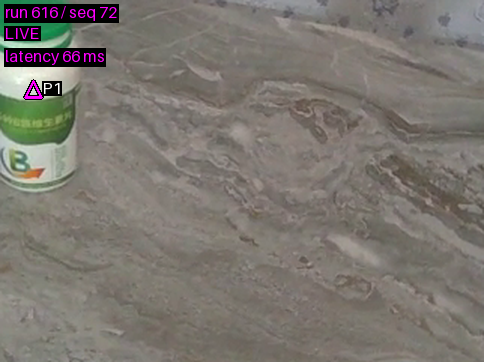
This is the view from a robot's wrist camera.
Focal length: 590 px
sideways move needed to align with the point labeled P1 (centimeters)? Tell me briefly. Probably 9.1 centimetres to the left.
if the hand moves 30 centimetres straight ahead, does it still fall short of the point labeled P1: No
